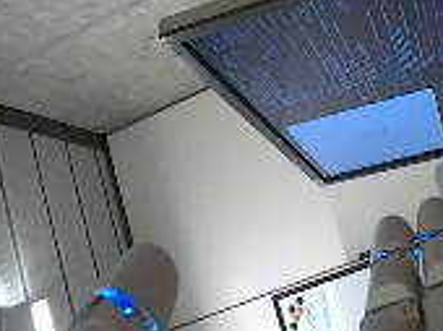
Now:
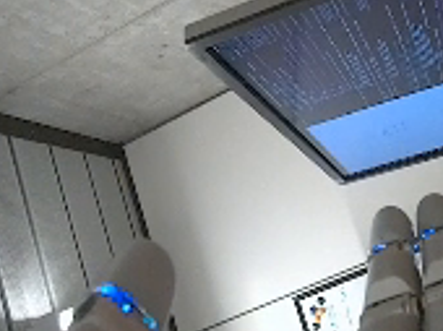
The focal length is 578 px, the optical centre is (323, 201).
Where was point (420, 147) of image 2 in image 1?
[401, 151]
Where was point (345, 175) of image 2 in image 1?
[325, 177]
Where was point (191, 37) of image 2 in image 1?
[166, 31]
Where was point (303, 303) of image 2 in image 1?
[281, 303]
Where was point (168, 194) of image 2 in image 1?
[150, 187]
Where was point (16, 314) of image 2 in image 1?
out of view
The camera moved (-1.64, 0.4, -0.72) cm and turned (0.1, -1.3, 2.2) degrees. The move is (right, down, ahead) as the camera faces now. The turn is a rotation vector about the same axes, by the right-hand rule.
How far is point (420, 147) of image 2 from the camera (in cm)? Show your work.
Same point in image 1: (401, 151)
Lens distortion: small, but non-square pixels can throw off triangulation
Depth by eye ≈ 109.2 cm
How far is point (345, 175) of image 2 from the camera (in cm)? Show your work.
Same point in image 1: (325, 177)
Lens distortion: small
Without the rotation = (325, 177) rotated by (-0.1, 1.3, -2.2) degrees = (337, 178)
Disparity in x = 337 - 345 = -8 px, too small to triangulate
Depth by eye ≈ 116.6 cm
